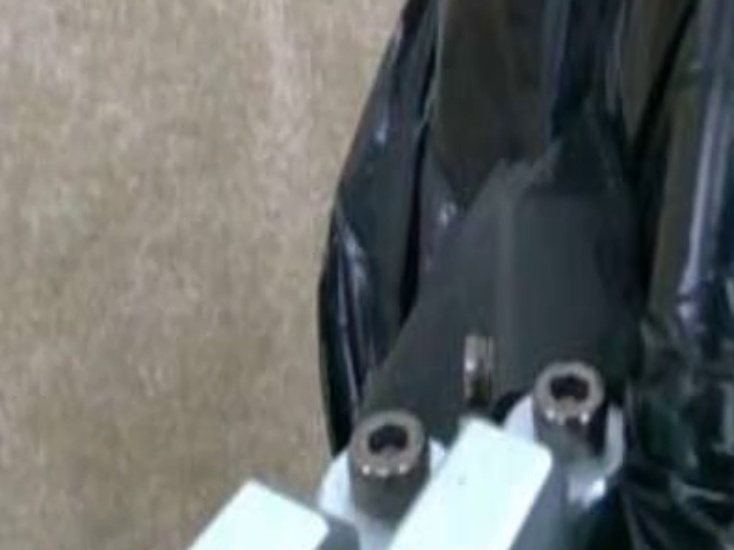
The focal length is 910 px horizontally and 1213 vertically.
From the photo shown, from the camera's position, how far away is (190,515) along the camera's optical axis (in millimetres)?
485

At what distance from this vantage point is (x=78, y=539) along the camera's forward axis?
1.561 ft

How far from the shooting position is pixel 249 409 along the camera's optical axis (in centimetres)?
51.1

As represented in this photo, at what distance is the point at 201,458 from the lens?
1.636 feet

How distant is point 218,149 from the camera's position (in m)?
0.57

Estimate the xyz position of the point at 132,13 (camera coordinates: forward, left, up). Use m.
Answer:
(0.599, 0.144, 0.125)

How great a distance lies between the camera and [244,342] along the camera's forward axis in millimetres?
526

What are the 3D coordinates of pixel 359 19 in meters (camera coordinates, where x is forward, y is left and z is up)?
(0.626, 0.003, 0.132)

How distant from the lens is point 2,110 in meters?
0.56

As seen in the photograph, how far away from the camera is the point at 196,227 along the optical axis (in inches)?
21.56

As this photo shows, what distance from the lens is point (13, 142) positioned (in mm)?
553

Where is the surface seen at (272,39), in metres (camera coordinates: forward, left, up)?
(0.608, 0.059, 0.116)
